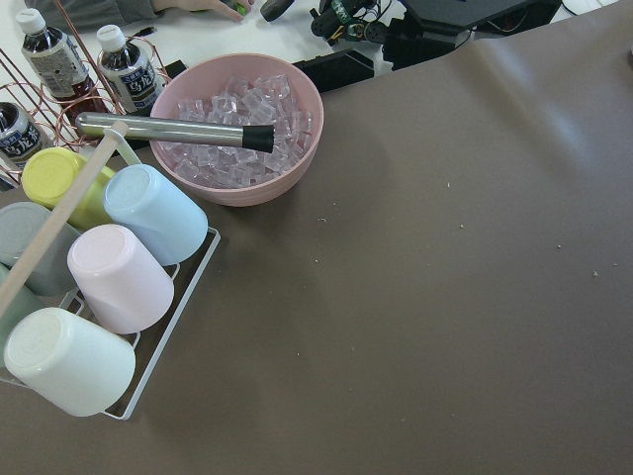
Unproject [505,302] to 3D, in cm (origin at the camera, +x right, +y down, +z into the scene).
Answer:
(21.3, 7.0, 52.0)

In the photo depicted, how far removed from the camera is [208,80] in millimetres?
580

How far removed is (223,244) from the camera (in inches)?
22.22

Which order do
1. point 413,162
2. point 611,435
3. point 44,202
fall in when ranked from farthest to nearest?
point 413,162
point 611,435
point 44,202

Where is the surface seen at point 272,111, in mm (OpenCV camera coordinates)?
(-55, -159, 567)

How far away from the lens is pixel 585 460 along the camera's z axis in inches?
17.55

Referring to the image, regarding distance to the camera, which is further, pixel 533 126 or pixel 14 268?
pixel 533 126

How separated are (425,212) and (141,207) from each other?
336 millimetres

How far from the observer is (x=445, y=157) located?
0.610 meters

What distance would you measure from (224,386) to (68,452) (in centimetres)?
16.6

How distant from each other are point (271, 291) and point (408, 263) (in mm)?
165

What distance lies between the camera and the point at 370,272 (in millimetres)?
542

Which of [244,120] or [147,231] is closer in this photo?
[147,231]

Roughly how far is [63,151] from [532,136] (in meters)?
0.563

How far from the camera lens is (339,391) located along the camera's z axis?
1.583 feet

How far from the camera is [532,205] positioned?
0.574 m

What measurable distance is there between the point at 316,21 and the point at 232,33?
0.515ft

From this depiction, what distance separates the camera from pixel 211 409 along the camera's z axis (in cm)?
47.9

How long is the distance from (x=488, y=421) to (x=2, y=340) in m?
0.452

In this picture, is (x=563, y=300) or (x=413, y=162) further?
(x=413, y=162)

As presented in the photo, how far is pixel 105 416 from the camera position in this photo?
47.9cm

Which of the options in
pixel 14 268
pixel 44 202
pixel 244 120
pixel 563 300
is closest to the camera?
pixel 14 268

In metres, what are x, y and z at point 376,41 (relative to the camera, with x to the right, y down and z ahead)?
(0.102, -0.343, 0.791)
